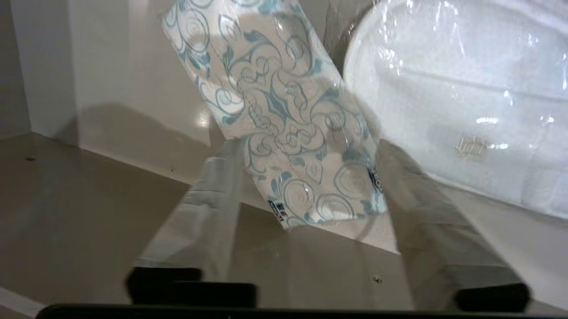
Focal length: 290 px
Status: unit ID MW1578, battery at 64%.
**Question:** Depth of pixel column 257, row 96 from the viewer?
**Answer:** Roughly 213 mm

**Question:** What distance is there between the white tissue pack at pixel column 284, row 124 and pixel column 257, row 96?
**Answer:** Roughly 29 mm

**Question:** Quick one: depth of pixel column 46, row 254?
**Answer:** Roughly 185 mm

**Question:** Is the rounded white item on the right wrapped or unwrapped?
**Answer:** It is wrapped in clear plastic.

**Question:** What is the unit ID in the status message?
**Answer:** MW1578

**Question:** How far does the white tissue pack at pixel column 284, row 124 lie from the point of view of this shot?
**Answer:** Roughly 215 mm

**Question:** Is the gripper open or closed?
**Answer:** The gripper is open, with its two fingers apart.

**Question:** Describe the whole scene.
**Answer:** Two gripper fingers covered in greyish material reach in from the bottom of the view. Near their tips is a white packet with a blue swirling pattern, and to the right is a rounded white item in shiny clear plastic. The surfaces around them are plain and pale to greyish-brown.

